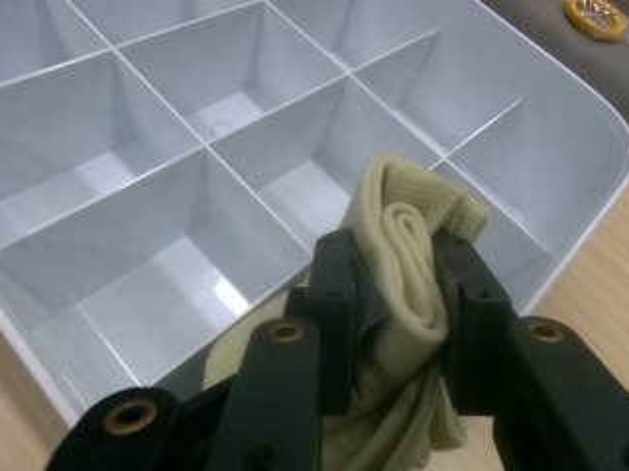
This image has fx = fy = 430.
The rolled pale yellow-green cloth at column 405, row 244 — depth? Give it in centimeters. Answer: 9.0 centimeters.
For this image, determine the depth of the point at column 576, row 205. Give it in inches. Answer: 8.1 inches.
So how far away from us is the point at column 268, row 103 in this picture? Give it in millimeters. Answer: 254 millimeters.
